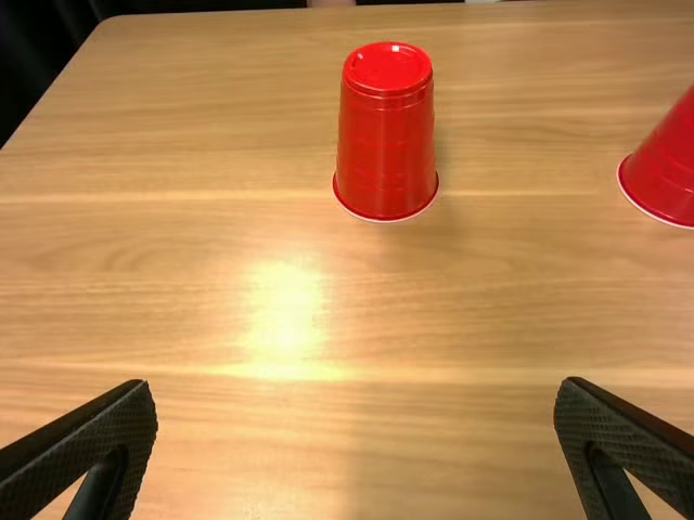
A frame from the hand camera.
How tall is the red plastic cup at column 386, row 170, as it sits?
11.3 centimetres.
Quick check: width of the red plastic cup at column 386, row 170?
7.0 centimetres.
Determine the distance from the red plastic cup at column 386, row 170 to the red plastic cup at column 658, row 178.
21.7 centimetres.
